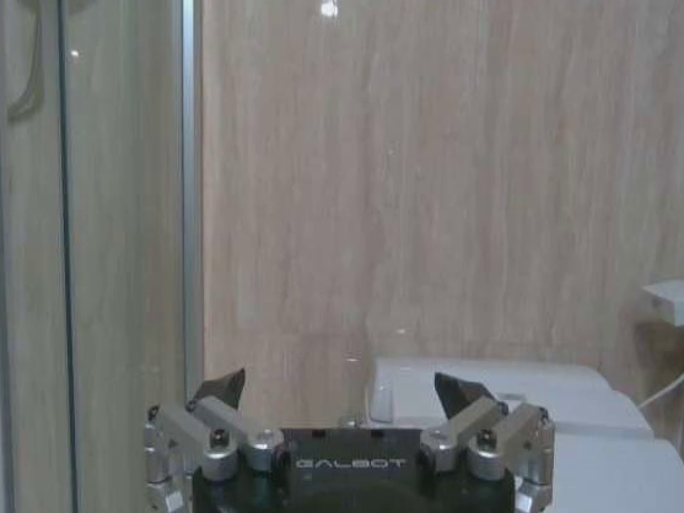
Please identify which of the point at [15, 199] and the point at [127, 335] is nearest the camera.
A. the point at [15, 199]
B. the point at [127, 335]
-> A. the point at [15, 199]
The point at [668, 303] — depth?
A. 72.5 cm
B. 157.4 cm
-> A. 72.5 cm
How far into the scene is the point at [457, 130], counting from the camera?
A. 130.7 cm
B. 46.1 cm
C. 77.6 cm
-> C. 77.6 cm
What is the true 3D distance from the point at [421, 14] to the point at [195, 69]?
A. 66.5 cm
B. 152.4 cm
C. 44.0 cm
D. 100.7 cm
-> C. 44.0 cm
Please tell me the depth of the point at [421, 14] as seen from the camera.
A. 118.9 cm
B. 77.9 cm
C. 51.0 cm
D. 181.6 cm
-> B. 77.9 cm
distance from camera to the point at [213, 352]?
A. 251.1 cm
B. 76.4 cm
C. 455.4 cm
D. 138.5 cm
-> B. 76.4 cm
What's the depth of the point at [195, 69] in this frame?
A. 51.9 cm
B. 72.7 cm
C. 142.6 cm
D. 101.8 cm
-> B. 72.7 cm
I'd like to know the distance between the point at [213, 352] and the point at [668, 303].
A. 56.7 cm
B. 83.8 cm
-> B. 83.8 cm
